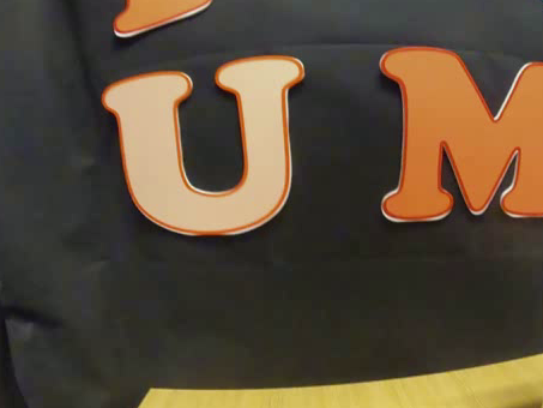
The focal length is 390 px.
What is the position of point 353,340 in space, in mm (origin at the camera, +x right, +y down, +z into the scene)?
(144, 270, 624)

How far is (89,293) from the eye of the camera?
60.4 centimetres

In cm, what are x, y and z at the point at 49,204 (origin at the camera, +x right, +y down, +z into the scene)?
(-37.5, -1.3, 57.6)

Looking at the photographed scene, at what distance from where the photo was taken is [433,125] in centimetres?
53.5

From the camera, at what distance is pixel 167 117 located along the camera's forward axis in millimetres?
568

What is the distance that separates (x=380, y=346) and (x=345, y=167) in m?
0.366

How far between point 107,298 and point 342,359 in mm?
447

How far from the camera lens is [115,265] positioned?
0.618m

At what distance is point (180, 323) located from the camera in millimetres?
634

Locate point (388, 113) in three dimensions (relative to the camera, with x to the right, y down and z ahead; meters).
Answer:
(0.171, -0.158, 0.541)

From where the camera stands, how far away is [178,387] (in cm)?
67.4

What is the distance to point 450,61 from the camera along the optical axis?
1.685ft

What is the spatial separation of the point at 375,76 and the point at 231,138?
23.9 centimetres

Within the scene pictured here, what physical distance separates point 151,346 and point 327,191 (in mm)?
453

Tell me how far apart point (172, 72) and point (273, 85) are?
160 millimetres

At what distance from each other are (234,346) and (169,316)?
0.432ft

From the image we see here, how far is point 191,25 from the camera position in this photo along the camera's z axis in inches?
21.19

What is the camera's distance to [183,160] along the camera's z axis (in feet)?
1.907
